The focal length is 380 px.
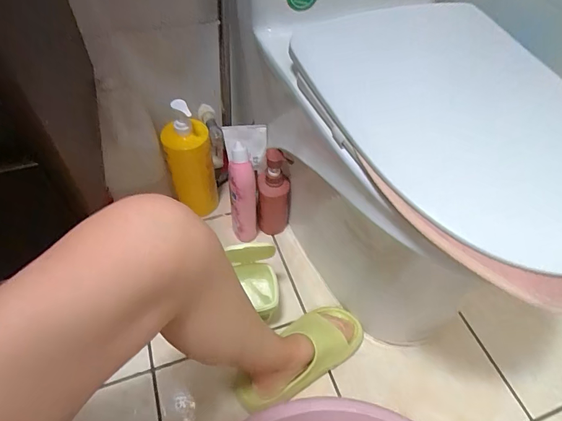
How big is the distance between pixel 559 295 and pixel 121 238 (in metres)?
0.400

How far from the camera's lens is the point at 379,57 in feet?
2.460

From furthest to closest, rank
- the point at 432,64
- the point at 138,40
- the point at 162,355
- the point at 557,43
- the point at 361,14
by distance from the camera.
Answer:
the point at 557,43, the point at 138,40, the point at 432,64, the point at 162,355, the point at 361,14

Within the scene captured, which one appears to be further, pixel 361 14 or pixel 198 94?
pixel 198 94

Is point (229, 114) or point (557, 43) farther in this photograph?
point (557, 43)

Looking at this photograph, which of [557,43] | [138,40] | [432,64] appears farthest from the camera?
[557,43]

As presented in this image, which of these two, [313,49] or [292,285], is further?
[292,285]

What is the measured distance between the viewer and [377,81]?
0.829m

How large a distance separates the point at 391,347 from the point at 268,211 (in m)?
0.378

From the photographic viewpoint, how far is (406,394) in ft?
2.324

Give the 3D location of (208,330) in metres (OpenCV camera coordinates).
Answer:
(-0.077, 0.128, 0.402)

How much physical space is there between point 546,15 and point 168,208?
1.252m

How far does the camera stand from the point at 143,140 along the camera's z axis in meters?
0.752

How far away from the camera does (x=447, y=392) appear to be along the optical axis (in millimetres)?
689

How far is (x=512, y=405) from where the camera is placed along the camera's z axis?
2.121 feet

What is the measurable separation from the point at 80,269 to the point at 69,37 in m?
0.566

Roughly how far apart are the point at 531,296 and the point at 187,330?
343 mm

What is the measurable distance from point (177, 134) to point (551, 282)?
2.114 ft

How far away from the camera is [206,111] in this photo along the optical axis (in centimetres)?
85.7

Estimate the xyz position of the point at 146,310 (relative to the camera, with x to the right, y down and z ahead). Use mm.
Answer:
(-108, 81, 306)

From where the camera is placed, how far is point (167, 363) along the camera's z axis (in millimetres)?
705

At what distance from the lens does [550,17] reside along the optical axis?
1.070 metres

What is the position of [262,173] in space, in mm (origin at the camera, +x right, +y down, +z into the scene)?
(-41, -84, 855)
